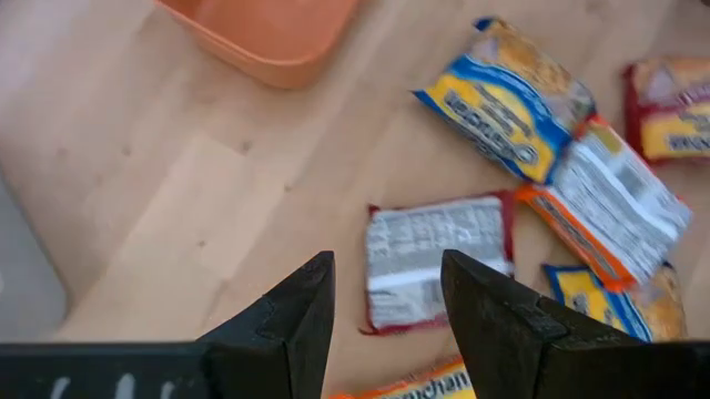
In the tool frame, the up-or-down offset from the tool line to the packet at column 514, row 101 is 3 cm up.
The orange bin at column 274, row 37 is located 28 cm from the end effector's fingertips.
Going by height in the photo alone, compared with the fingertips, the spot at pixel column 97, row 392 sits lower.
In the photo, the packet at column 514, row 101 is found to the right of the gripper.
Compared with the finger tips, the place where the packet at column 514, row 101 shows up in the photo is higher.
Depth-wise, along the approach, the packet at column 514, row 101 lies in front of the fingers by 22 cm.
